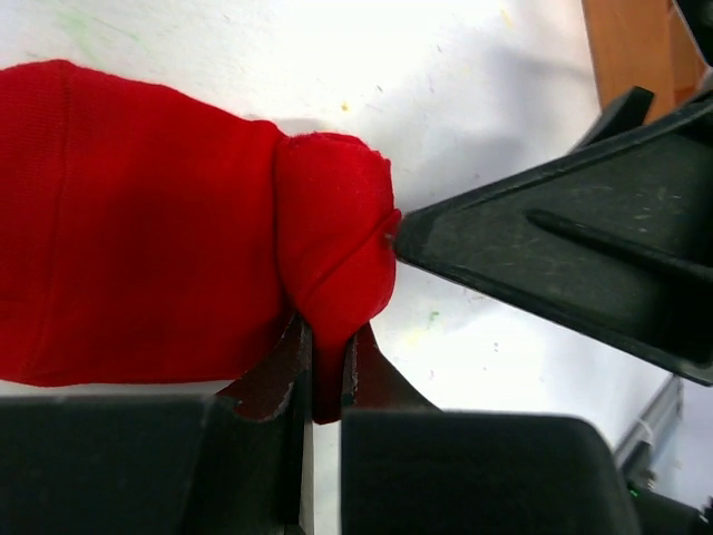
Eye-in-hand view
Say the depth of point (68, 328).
4.0 inches
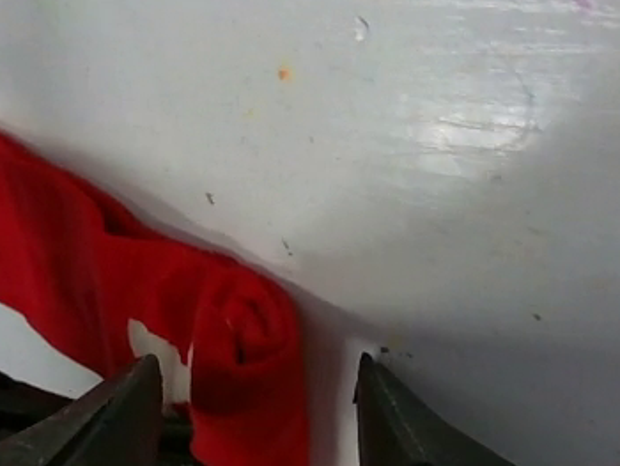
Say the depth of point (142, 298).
6.9 inches
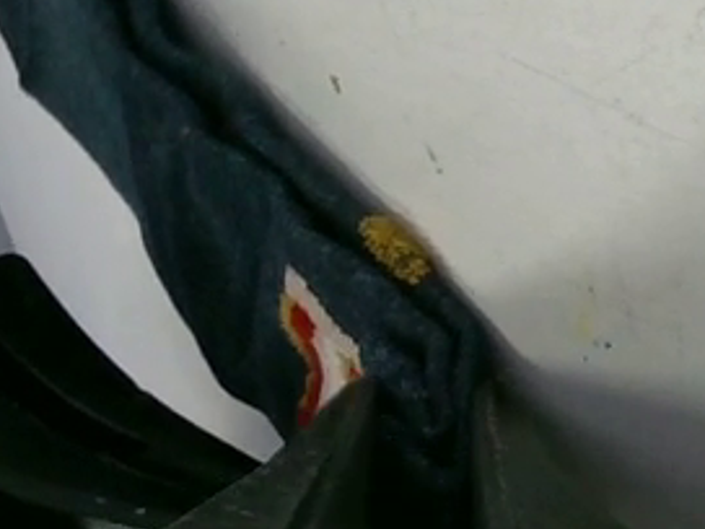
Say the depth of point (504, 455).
4.3 inches
